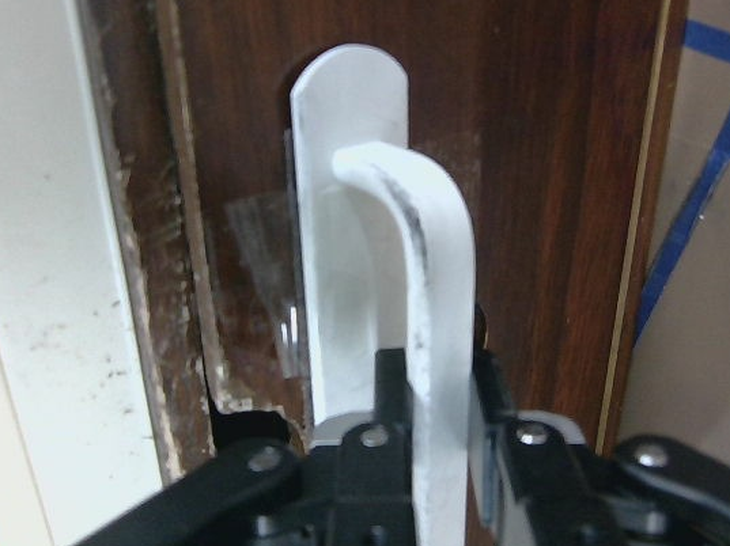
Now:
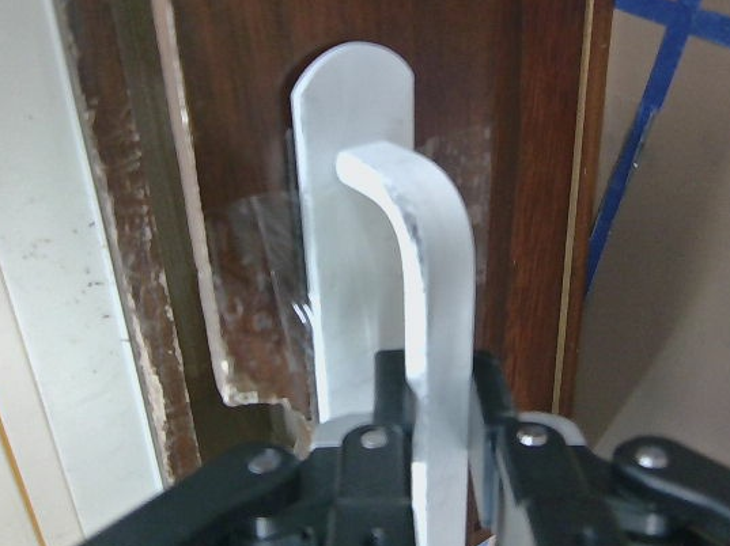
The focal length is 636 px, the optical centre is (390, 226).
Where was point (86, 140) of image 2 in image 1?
[115, 204]
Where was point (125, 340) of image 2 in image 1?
[149, 437]
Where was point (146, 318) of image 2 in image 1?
[177, 413]
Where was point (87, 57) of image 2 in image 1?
[124, 104]
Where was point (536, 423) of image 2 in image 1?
on the gripper
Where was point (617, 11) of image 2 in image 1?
[687, 49]
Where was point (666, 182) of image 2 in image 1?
out of view
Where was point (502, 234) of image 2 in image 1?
[559, 292]
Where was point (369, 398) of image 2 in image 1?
moved
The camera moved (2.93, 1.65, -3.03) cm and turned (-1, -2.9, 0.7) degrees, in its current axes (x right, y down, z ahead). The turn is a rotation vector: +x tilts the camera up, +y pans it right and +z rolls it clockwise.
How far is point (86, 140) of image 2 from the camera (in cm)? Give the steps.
Match in image 1: (115, 204)
Lens distortion: small
Without the rotation = (115, 204) rotated by (1, 2.9, -0.7) degrees = (152, 197)
Shift in x = 152 - 86 = 66 px
Pixels from centre = 152 - 390 = -238 px
Depth = (focal length * move right - pixels from centre * move ahead) / shift = (636 * 2.93 - (-238) * (-3.03)) / 66 = (1863.48 - 721.14) / 66 = 1142.34 / 66 = 17.3 cm
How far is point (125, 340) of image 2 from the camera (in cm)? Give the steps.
Match in image 1: (149, 437)
Lens distortion: small
Without the rotation = (149, 437) rotated by (1, 2.9, -0.7) degrees = (189, 424)
Shift in y = 424 - 340 = 84 px
Pixels from centre = 424 - 226 = 198 px
Depth = (focal length * move down - pixels from centre * move ahead) / shift = (636 * 1.65 - 198 * (-3.03)) / 84 = (1049.4 - (-599.94)) / 84 = 1649.34 / 84 = 19.6 cm
